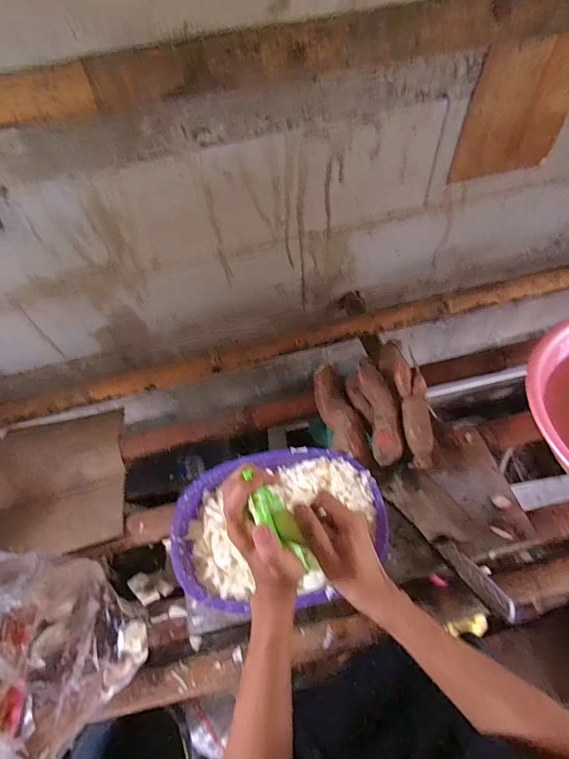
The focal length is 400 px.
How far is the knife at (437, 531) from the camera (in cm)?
60.8
